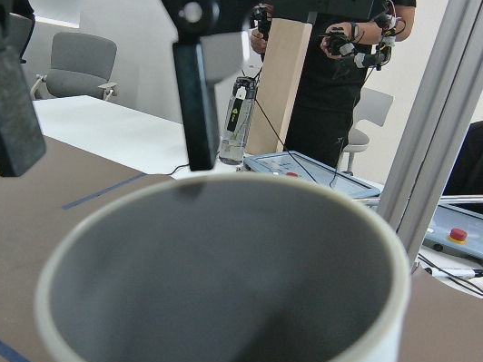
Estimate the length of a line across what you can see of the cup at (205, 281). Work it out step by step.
Physical size ≈ 8.9 cm
Edges: (39, 281), (409, 281)
Size in the image = 409 - 39 = 370 px
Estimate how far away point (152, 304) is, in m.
0.135
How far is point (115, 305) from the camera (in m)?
0.124
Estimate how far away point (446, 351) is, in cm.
41.9
